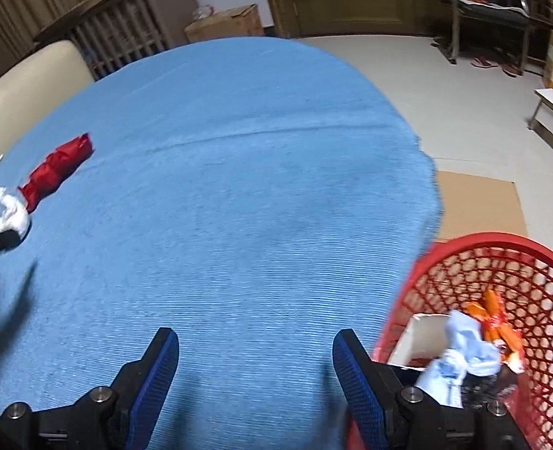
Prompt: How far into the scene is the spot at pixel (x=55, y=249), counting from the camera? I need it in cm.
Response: 24.6

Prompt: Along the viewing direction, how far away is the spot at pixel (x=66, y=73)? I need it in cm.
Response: 72.6

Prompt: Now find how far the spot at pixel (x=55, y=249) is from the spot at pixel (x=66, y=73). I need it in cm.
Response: 83.0

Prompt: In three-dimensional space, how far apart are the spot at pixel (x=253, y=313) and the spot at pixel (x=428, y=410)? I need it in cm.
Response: 11.8

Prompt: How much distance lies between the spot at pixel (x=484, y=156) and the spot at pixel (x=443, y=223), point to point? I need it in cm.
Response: 96.5

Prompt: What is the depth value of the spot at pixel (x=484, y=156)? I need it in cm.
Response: 104.5

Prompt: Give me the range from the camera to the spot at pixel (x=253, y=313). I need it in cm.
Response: 16.9

